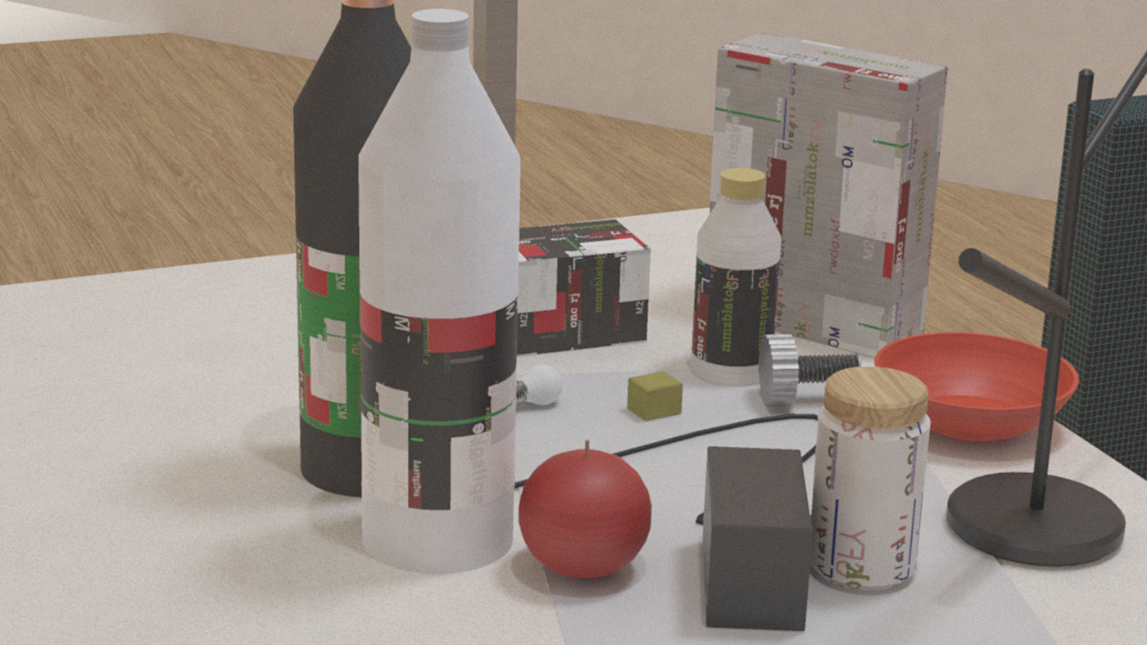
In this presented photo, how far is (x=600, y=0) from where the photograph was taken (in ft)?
16.596

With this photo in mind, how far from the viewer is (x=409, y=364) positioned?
1.188 meters

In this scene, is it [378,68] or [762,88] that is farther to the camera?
[762,88]

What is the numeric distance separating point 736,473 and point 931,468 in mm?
213

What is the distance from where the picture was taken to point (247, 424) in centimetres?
141.7

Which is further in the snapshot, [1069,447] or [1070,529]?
[1069,447]

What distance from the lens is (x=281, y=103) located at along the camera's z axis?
516.9 centimetres

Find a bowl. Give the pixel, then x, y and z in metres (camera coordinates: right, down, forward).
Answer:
(977, 381), at (0.275, 0.040, 1.484)

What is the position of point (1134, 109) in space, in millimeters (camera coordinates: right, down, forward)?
(698, -266, 2713)

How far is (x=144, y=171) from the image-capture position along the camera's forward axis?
4.646 meters

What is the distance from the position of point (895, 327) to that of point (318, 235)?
47.5 centimetres

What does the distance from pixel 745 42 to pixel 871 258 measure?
0.602 feet

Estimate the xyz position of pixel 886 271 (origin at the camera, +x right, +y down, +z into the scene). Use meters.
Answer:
(0.219, -0.036, 1.527)

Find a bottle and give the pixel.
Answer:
(735, 282)

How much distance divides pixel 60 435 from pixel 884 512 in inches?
21.12

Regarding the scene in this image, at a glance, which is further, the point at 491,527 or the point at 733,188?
the point at 733,188

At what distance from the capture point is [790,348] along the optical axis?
1.443 m

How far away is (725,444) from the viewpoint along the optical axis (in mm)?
1404

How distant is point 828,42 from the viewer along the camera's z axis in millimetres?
4786
